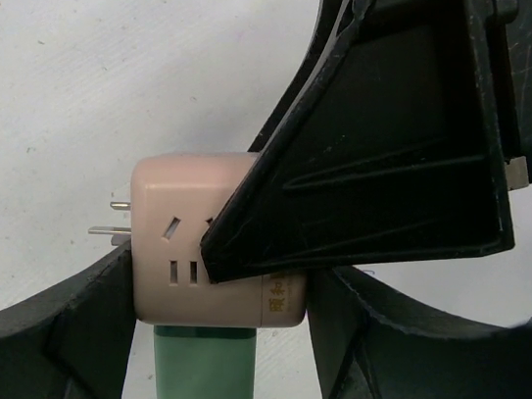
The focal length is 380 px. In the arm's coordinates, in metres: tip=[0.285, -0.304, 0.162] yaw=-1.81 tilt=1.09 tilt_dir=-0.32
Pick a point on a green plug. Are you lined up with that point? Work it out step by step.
Green plug: at (205, 372)
Going straight down, the gripper lands at: (224, 241)
Offset right in the picture ≈ -0.005 m
Offset up in the picture ≈ -0.050 m
Picture right, in the arm's axes = (cos(yaw), sin(yaw)) = (cos(-1.81), sin(-1.81)) = (-0.237, -0.972)
Picture up, in the arm's axes = (-sin(yaw), cos(yaw)) = (0.972, -0.237)
Move = offset right × picture right + offset up × picture up = -0.005 × (-0.237, -0.972) + (-0.050) × (0.972, -0.237) = (-0.047, 0.017) m
New position = tip + move = (0.285, -0.304) + (-0.047, 0.017) = (0.238, -0.287) m
Length of the move = √((-0.047)² + 0.017²) = 0.050 m
Lined up (within 0.02 m)? 0.050 ≥ 0.02, so no
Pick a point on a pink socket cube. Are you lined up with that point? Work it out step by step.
Pink socket cube: at (178, 239)
Going straight down, the gripper lands at: (224, 241)
Offset right in the picture ≈ -0.017 m
Offset up in the picture ≈ -0.002 m
Picture right, in the arm's axes = (cos(yaw), sin(yaw)) = (cos(-1.81), sin(-1.81)) = (-0.237, -0.972)
Picture up, in the arm's axes = (-sin(yaw), cos(yaw)) = (0.972, -0.237)
Move = offset right × picture right + offset up × picture up = -0.017 × (-0.237, -0.972) + (-0.002) × (0.972, -0.237) = (0.002, 0.017) m
New position = tip + move = (0.285, -0.304) + (0.002, 0.017) = (0.287, -0.287) m
Length of the move = √(0.002² + 0.017²) = 0.017 m
Lined up (within 0.02 m)? 0.017 < 0.02, so yes
